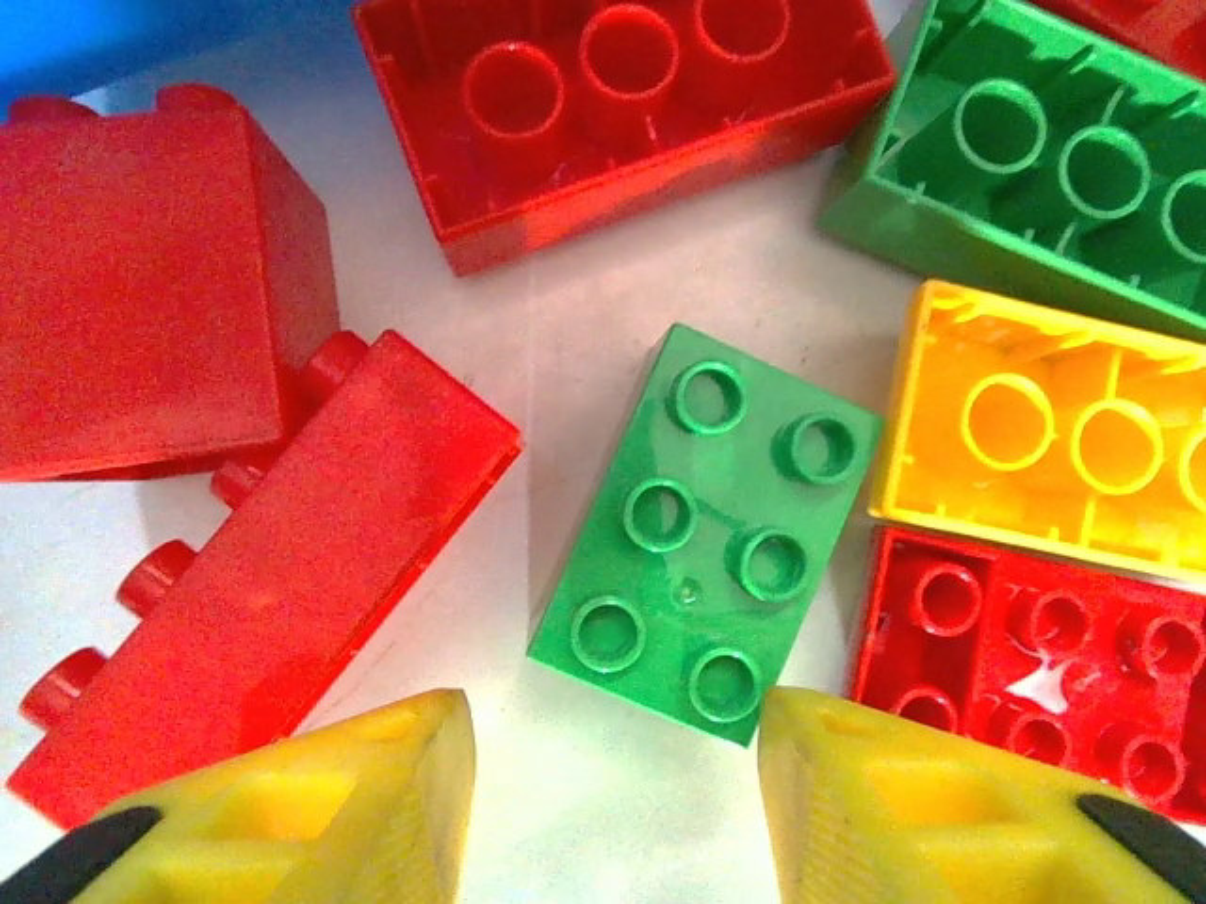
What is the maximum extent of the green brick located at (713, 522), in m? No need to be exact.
approximately 0.05 metres
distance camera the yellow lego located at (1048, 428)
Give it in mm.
approximately 97 millimetres
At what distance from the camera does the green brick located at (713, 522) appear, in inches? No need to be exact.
approximately 4 inches
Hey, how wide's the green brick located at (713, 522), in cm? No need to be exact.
approximately 3 centimetres
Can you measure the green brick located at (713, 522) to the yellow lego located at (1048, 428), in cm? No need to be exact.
approximately 5 centimetres
